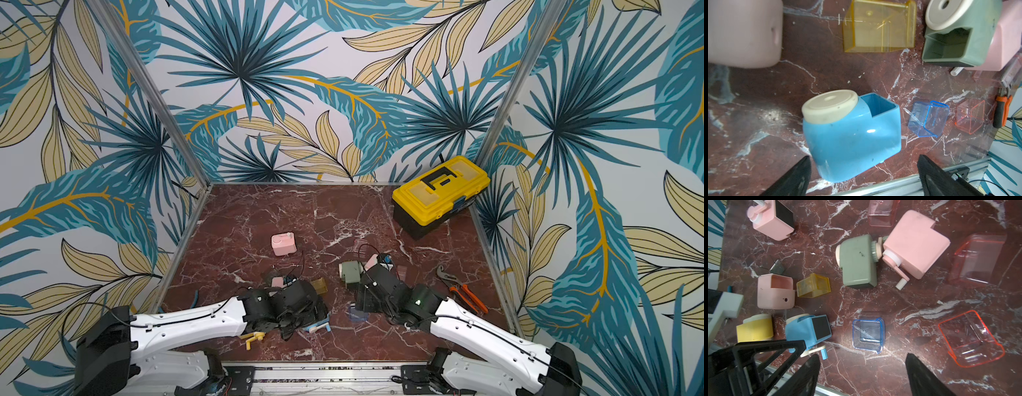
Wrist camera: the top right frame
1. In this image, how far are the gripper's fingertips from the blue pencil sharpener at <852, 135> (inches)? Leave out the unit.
1.0
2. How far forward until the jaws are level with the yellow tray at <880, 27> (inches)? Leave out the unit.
1.5
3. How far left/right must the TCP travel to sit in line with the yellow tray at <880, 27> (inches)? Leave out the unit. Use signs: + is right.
+0.5
